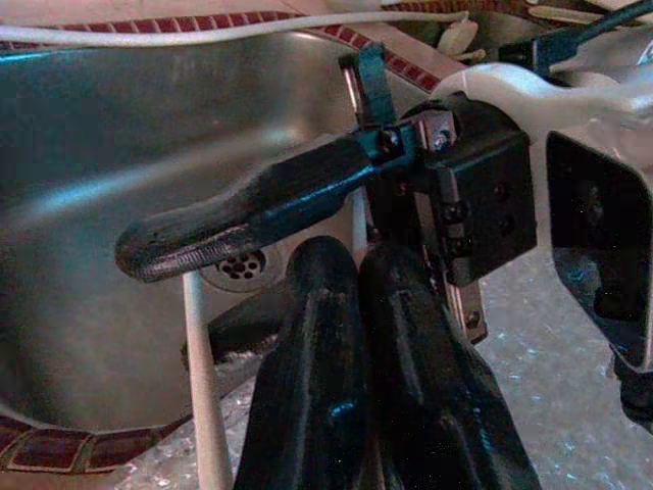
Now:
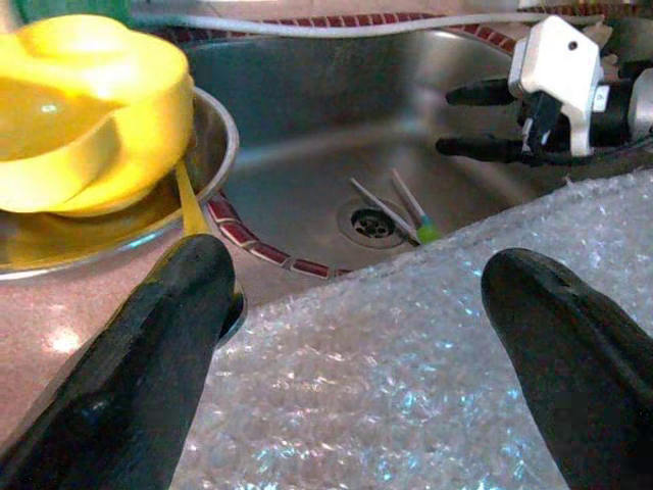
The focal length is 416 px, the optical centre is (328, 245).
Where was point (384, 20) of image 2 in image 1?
[230, 23]
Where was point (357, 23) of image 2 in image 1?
[197, 27]
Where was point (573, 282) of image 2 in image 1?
on the gripper
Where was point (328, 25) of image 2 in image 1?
[157, 30]
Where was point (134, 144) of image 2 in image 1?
out of view
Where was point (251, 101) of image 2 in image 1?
[67, 128]
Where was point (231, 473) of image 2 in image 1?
out of view
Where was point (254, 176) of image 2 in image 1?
[89, 216]
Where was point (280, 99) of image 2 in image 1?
[109, 122]
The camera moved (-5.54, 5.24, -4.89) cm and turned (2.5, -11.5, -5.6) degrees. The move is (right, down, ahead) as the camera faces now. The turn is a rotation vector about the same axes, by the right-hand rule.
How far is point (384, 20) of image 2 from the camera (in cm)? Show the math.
In image 1: (230, 23)
Lens distortion: small
Without the rotation = (230, 23) rotated by (-2.5, 11.5, 5.6) degrees = (336, 46)
Parallax in x = 336 - 384 = -48 px
Pixels from centre = 336 - 328 = 8 px
Depth = (focal length * move right - pixels from centre * move ahead) / parallax = (416 * (-5.54) - 8 * (-4.89)) / (-48) = (-2304.64 - (-39.12)) / (-48) = -2265.52 / (-48) = 47.2 cm
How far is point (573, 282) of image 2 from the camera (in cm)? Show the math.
In image 1: it moves with the camera, so can't triangulate
Depth ~ 8.3 cm
